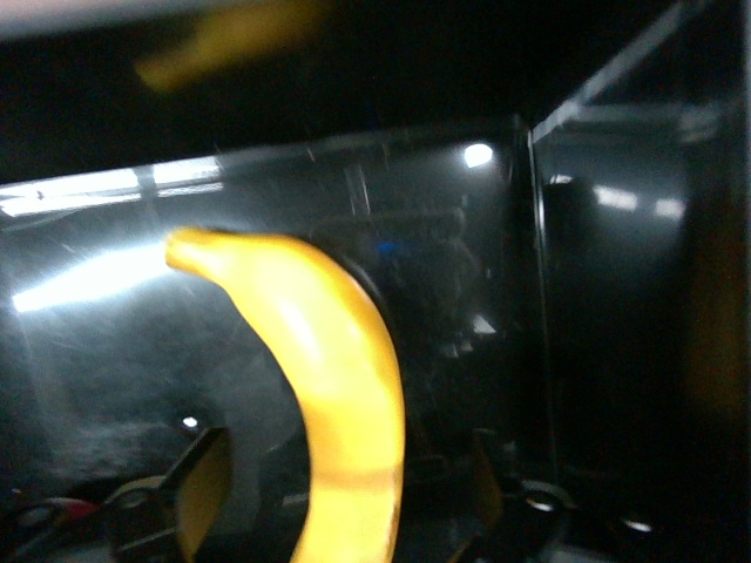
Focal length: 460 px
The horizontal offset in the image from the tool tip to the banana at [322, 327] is 8 mm left.
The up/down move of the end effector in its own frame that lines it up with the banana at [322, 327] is 50 mm up.
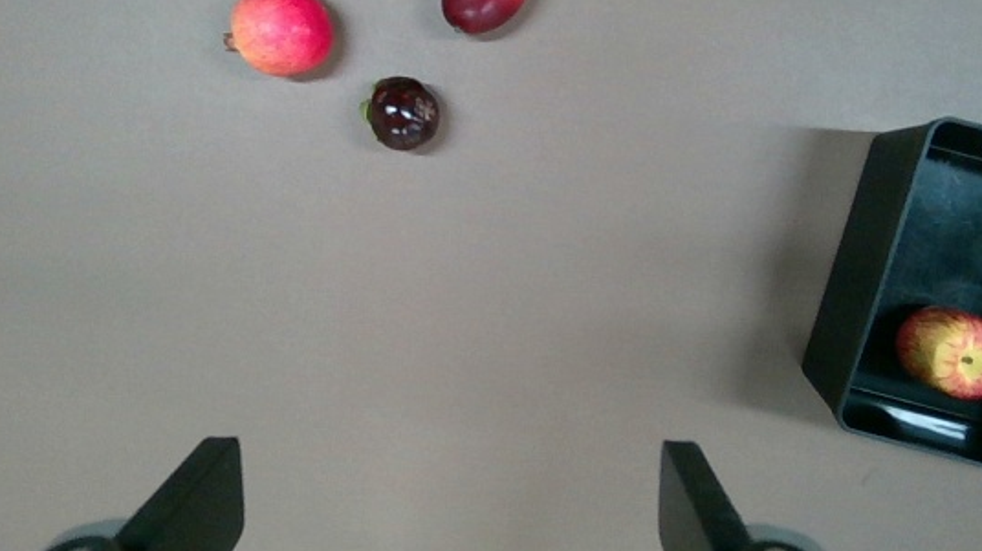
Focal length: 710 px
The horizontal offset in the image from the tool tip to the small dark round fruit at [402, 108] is 65 mm left.
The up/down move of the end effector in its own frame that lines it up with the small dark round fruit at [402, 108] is 107 mm up.
